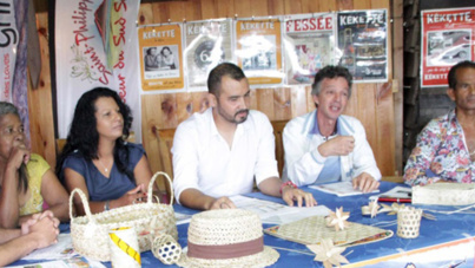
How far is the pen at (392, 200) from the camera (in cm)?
215.6
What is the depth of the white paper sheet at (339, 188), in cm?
250.6
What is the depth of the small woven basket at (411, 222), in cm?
166.5
